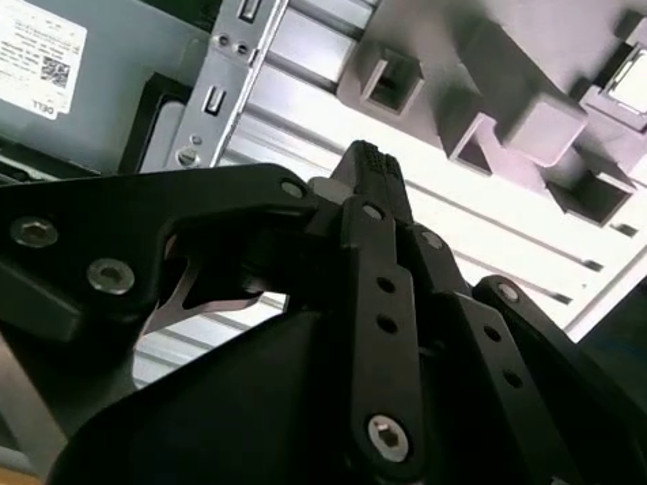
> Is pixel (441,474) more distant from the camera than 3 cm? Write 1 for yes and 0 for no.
1
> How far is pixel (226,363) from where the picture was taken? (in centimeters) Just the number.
7.4
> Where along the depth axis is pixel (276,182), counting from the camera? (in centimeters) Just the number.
11.5
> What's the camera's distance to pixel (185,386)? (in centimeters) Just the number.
6.8
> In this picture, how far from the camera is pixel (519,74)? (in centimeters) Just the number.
24.4
